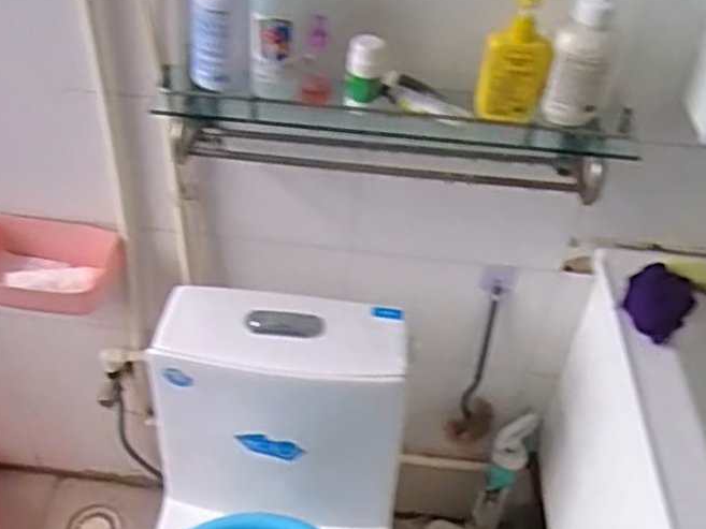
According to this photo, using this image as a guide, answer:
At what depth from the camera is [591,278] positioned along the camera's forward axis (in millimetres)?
1281

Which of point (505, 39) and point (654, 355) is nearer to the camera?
point (505, 39)

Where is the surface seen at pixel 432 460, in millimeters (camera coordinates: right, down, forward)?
(165, 412, 1673)

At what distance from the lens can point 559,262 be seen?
1268 millimetres

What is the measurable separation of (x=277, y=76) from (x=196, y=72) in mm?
117

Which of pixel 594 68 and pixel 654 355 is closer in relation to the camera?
pixel 594 68

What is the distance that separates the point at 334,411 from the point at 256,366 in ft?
0.457

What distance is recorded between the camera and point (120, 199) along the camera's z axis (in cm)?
121.0

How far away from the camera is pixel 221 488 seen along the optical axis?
1292 mm

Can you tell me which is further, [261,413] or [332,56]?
[261,413]

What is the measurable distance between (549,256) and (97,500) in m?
1.179

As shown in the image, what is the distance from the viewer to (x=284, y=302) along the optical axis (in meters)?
1.159

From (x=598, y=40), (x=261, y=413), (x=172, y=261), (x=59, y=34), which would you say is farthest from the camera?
(x=172, y=261)

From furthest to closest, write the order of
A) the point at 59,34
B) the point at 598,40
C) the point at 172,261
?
1. the point at 172,261
2. the point at 59,34
3. the point at 598,40

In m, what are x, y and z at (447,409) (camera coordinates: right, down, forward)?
(0.173, 0.268, 1.473)

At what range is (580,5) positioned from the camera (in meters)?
0.890

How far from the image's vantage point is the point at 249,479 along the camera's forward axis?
4.165 ft

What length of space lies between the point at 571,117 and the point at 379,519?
0.732 m

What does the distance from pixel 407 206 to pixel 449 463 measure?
27.35 inches

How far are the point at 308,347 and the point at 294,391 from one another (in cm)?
6.7

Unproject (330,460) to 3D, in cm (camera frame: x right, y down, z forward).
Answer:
(-3.7, 30.7, 123.7)

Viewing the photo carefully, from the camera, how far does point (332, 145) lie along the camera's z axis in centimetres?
106.5

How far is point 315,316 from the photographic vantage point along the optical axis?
3.761 ft
